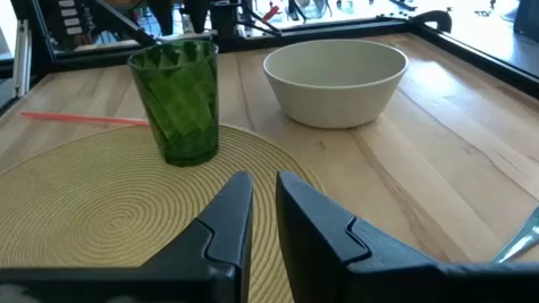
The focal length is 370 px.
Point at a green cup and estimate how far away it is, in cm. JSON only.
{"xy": [183, 86], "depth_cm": 33.8}
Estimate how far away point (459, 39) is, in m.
0.610
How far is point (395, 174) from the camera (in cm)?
34.6
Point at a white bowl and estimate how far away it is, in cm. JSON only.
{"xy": [334, 77], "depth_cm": 51.7}
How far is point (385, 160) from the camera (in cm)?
36.7
